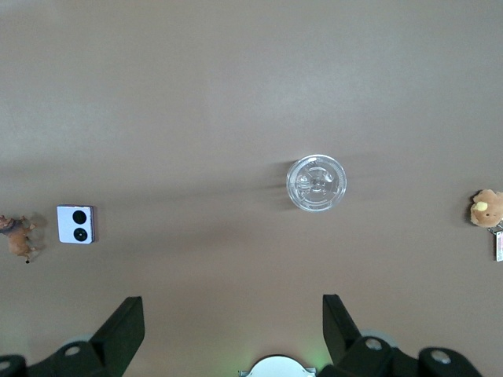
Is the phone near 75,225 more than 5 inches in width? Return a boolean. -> False
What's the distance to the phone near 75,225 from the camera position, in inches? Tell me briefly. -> Depth: 26.1 inches.
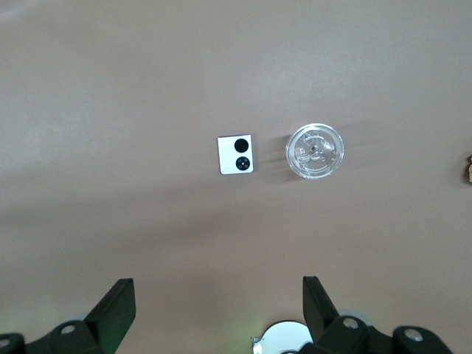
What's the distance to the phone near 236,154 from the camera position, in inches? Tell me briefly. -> Depth: 25.4 inches.
